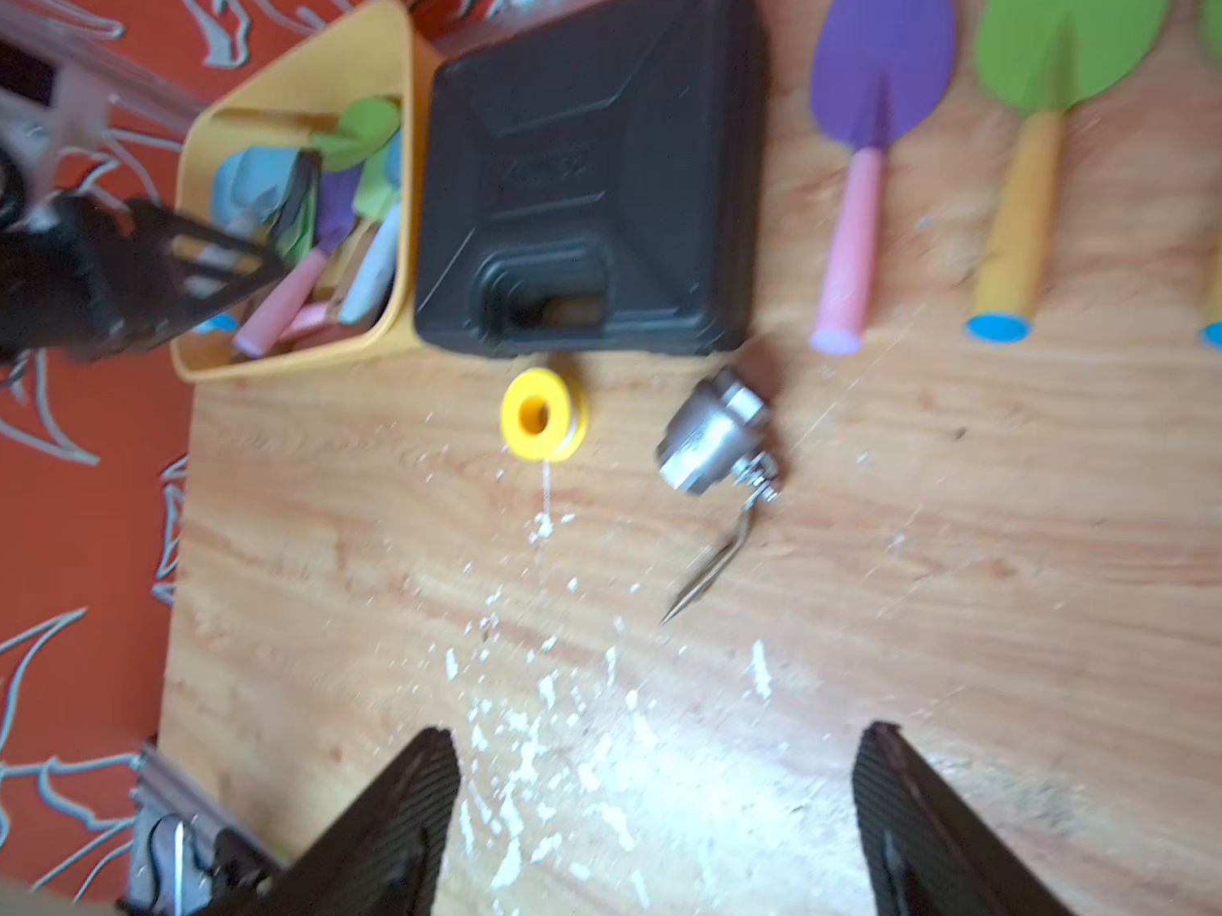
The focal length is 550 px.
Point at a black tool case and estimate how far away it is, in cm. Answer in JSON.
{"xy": [594, 123], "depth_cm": 31.4}
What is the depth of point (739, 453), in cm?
29.7
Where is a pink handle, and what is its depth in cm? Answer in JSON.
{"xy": [854, 248], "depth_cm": 27.7}
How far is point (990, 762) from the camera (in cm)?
26.0
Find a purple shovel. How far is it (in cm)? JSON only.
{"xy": [887, 38], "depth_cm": 29.6}
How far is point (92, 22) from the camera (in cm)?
55.0
